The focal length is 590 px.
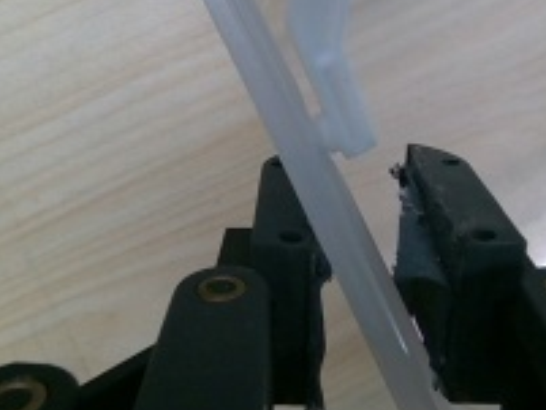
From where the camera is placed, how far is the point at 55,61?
0.176 m

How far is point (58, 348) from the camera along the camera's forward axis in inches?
6.92

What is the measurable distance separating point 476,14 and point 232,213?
91mm

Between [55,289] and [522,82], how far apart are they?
0.147 m

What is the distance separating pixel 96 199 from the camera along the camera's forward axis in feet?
0.574

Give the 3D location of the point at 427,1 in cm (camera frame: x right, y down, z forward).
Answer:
(4.5, -5.9, 16.6)

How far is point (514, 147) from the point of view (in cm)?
16.4

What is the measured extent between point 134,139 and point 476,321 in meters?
0.121

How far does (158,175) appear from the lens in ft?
0.568

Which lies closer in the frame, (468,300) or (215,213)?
(468,300)

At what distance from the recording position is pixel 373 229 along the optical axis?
16.8 cm

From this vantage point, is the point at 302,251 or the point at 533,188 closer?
the point at 302,251

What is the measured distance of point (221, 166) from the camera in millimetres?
172

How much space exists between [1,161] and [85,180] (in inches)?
1.02

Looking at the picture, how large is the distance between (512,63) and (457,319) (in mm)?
110

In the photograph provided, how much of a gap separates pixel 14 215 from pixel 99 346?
0.148ft

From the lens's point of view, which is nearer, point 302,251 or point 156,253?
point 302,251

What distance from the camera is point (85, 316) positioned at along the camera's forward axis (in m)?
0.175

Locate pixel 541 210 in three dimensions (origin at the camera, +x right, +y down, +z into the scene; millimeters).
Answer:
(77, 2, 164)

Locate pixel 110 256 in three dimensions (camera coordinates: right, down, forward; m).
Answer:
(-0.047, 0.015, 0.174)

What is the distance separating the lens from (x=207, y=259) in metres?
0.172
